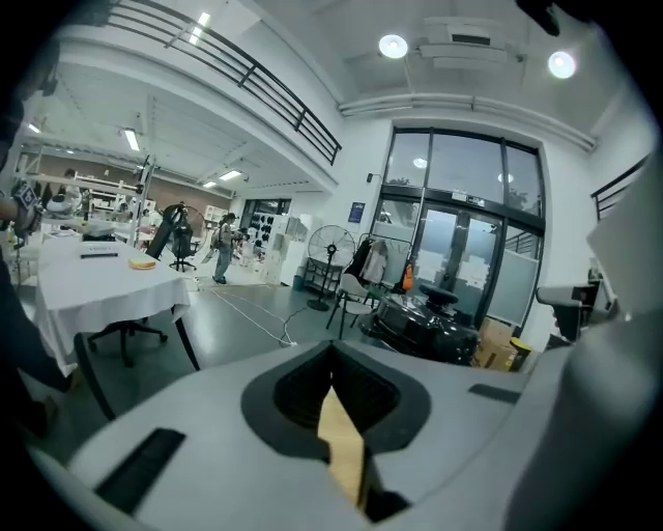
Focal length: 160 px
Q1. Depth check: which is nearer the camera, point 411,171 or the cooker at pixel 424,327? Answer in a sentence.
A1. Of point 411,171 and the cooker at pixel 424,327, the camera is closer to the cooker at pixel 424,327.

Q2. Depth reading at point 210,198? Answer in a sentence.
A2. Point 210,198 lies at roughly 4.90 m from the camera.

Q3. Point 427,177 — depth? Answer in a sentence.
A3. Point 427,177 is at a depth of 2.75 m.

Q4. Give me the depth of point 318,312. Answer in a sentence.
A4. The camera depth at point 318,312 is 2.48 m.

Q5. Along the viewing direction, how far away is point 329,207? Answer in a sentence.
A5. The distance between the lens and point 329,207 is 3.57 m.

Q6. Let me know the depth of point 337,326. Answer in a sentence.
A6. In camera coordinates, point 337,326 has a depth of 2.17 m.

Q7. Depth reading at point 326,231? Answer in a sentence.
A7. The z-distance from the camera to point 326,231 is 2.80 m.

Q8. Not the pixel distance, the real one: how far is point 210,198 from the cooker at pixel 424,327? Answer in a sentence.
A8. The cooker at pixel 424,327 lies at a distance from point 210,198 of about 7.16 m.

